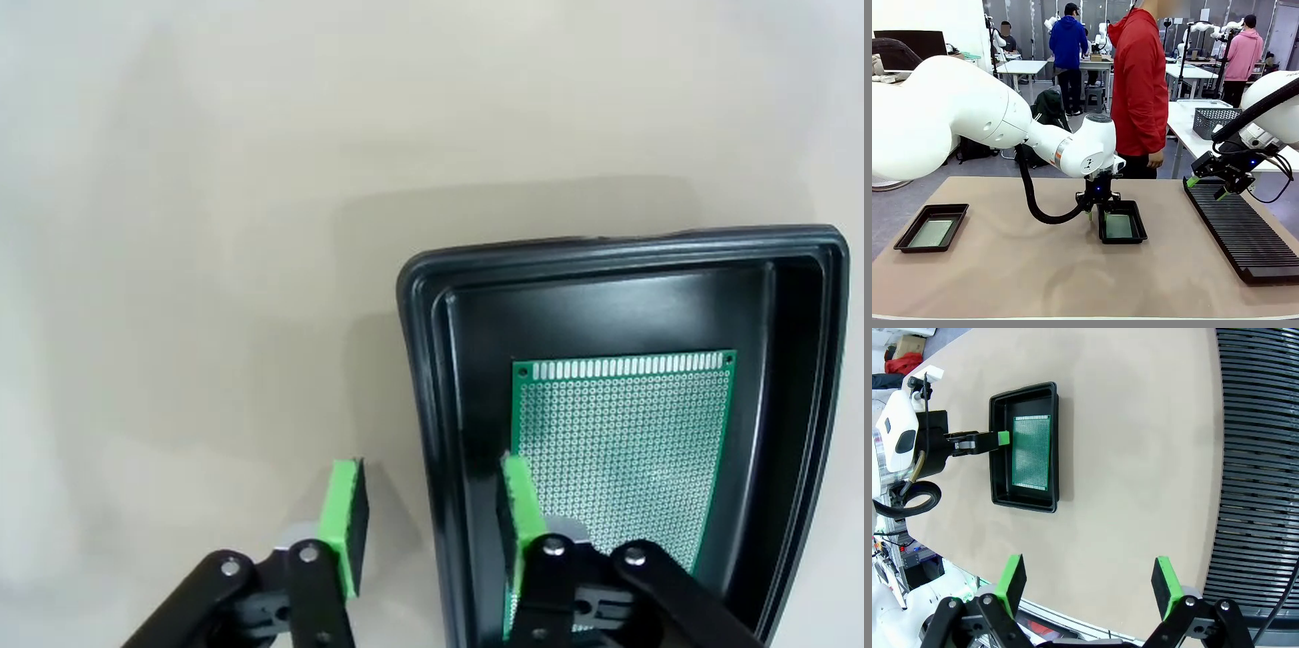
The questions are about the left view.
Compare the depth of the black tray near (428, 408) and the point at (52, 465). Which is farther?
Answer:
point at (52, 465)
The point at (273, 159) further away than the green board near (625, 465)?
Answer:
No.
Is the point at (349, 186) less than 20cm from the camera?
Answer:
Yes.
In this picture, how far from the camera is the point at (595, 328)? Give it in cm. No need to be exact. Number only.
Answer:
16
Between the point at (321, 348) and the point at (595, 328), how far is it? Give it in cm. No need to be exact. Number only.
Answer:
8
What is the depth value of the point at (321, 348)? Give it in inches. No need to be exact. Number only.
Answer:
6
